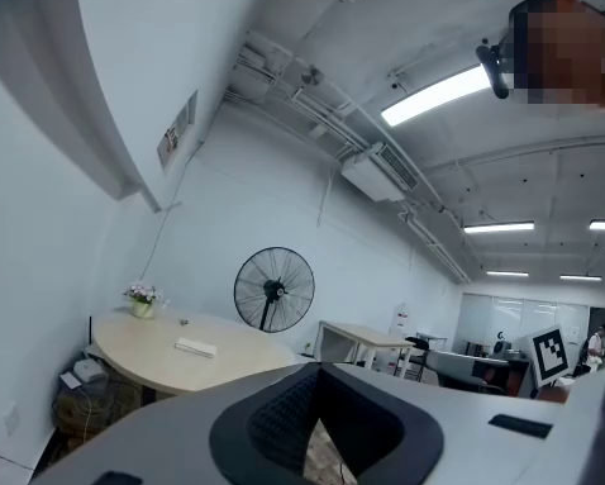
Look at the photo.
[request] Tell me the distance from the viewpoint to pixel (158, 337). Answer in meters. Round it.
[reply] 0.7
[request] Out of pixel (474, 196) and pixel (290, 205), which is closer in?
[reply] pixel (290, 205)
[request] What's the distance from my viewpoint to pixel (434, 165)? Answer in meters. Round it.
[reply] 2.6
